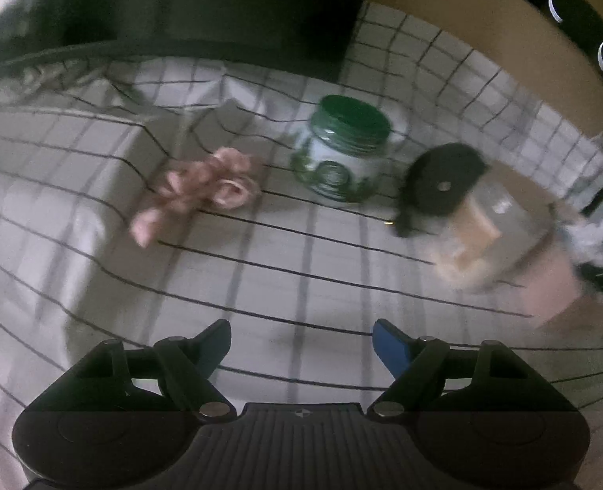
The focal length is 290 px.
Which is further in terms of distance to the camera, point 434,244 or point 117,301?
point 434,244

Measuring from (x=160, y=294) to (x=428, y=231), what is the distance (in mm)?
243

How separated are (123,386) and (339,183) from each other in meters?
0.212

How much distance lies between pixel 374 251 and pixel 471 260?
0.086m

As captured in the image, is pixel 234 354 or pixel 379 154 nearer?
pixel 234 354

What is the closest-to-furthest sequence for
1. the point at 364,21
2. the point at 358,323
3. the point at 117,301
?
the point at 117,301, the point at 358,323, the point at 364,21

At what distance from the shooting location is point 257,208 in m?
0.239

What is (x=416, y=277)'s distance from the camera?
235 millimetres

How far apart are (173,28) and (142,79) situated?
4.94 inches

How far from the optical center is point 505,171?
19.7 centimetres

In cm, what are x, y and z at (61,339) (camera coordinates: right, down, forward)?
(-14.6, 5.5, 12.8)

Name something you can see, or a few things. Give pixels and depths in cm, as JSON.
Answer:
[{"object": "pink ribbon bow", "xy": [198, 189], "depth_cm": 21.1}, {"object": "white checked cloth", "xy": [261, 276], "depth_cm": 19.9}, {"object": "green-lidded jar", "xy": [344, 146], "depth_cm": 22.0}, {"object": "black lid", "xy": [444, 176], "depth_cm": 25.0}]

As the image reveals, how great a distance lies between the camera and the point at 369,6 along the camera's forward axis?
10.31 inches

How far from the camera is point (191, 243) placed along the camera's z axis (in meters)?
0.201

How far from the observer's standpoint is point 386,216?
0.272 meters

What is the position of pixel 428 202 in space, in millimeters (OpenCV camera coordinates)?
(123, -42, 268)

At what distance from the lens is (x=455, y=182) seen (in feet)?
0.803

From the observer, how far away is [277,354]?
0.561ft
